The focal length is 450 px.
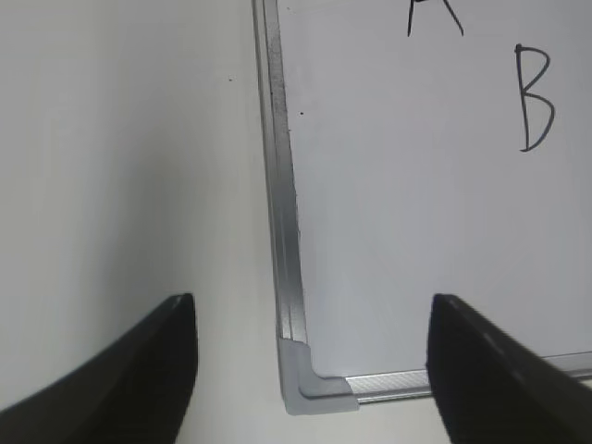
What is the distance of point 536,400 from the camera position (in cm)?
7.2

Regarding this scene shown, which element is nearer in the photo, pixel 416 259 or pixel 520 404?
pixel 520 404

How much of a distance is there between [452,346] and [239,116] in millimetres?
276

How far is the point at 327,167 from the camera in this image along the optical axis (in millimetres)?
338

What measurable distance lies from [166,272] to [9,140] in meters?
0.15

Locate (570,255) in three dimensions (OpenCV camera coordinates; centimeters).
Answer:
(20.1, 3.6, 33.6)

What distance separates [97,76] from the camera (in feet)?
1.13

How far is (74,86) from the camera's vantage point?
1.122 ft

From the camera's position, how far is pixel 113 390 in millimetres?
75

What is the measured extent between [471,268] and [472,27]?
19.5 centimetres

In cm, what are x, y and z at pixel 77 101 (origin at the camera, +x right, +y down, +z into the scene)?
(-16.2, -7.8, 34.0)

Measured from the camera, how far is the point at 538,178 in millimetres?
348

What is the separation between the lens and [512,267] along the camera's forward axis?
332mm

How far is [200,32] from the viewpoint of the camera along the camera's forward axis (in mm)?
359

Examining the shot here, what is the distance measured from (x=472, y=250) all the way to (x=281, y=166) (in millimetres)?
152

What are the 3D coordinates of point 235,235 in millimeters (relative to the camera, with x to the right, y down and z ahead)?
(-44, 21, 327)

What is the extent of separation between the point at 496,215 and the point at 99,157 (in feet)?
0.96

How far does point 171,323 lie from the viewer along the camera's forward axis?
3.95 inches

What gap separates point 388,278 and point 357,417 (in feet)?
0.31

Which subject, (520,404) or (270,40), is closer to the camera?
(520,404)
